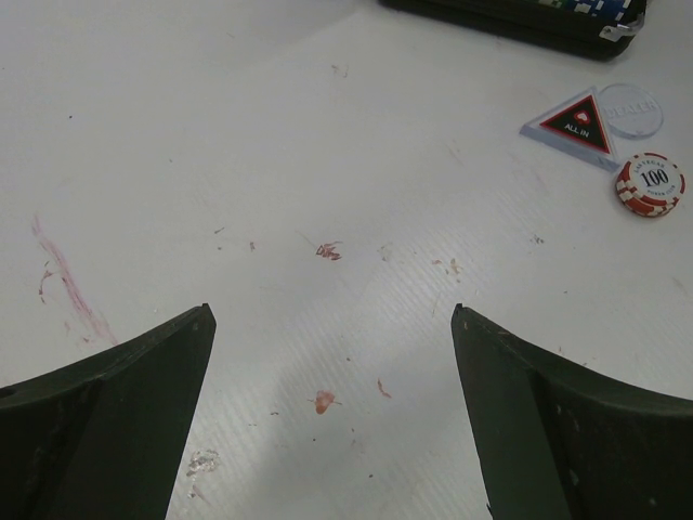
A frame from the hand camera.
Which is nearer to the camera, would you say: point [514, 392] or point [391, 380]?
Point [514, 392].
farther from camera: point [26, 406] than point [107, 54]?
No.
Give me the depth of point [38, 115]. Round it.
0.31 m.
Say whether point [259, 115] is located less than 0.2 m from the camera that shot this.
No.
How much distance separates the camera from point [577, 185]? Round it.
0.30 m.
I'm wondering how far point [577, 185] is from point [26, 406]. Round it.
0.32 m.
